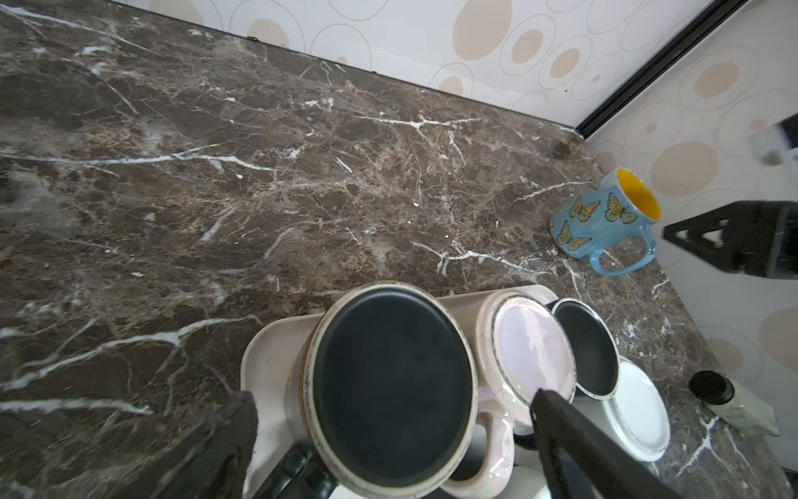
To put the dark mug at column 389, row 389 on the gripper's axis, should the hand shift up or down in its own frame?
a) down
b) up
a
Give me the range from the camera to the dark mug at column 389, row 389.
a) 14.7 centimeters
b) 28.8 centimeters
a
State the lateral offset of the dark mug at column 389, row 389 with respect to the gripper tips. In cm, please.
left: 0.2 centimeters
